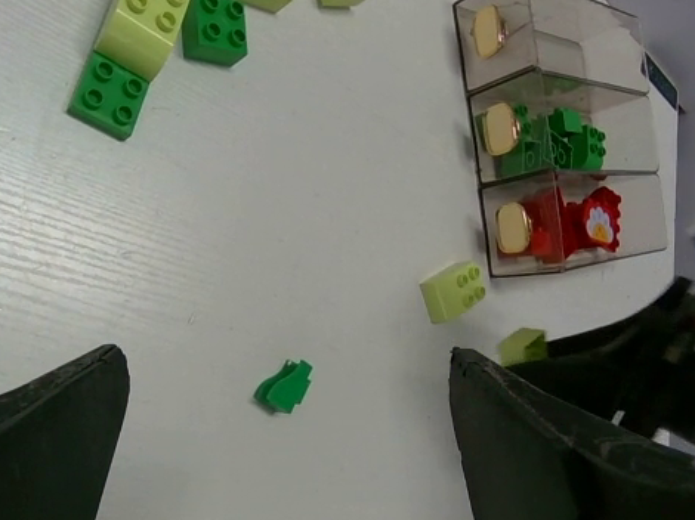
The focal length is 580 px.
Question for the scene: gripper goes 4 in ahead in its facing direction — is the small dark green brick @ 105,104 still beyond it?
yep
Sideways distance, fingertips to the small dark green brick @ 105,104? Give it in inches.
left 3.8 in
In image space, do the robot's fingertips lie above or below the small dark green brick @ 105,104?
below
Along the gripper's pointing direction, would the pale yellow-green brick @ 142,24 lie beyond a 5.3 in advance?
yep
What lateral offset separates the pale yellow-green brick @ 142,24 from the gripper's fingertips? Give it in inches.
left 3.0 in
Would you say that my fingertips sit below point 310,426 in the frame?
nope
